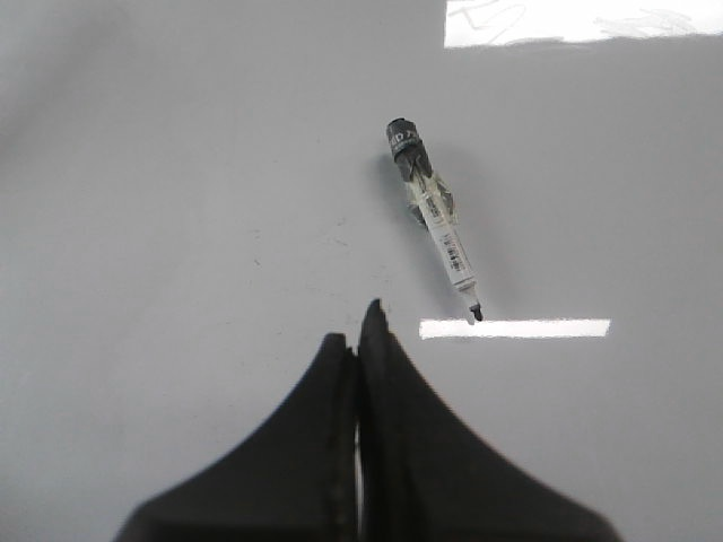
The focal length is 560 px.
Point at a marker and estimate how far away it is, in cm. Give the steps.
Position in the image: (430, 198)
Endpoints: (390, 123), (475, 284)
Span in pixels = sqrt((475 - 390)^2 + (284 - 123)^2) = 182 px
Real span: about 11.3 cm
Depth = focal length * real span / span in pixels = 560 * 11.3 / 182 = 34.8 cm
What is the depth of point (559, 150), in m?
0.370
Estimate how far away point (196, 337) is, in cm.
35.3
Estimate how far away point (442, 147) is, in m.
0.375
